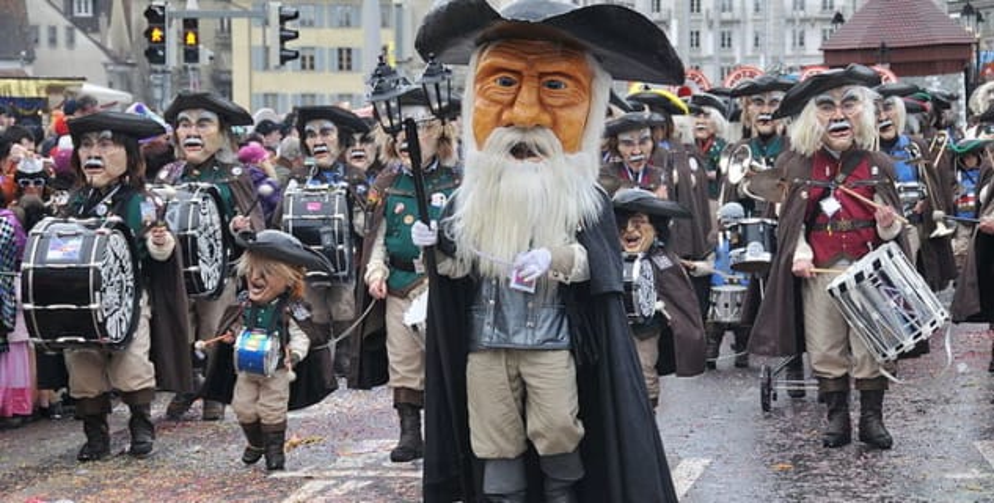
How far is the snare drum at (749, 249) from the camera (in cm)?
1110.2
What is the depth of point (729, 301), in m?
14.15
